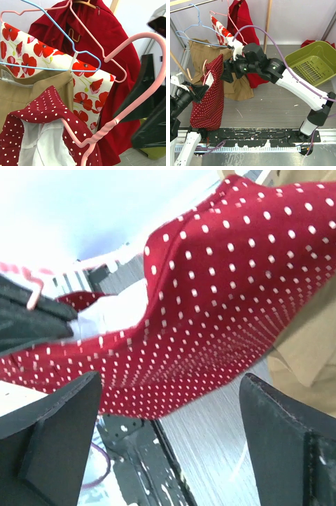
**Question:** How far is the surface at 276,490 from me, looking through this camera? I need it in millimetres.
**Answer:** 95

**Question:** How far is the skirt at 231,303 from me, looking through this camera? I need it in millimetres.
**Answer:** 209

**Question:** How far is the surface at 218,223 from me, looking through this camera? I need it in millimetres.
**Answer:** 163

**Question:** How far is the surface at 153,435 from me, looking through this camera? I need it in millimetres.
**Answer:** 520

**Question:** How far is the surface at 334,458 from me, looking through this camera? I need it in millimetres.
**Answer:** 61

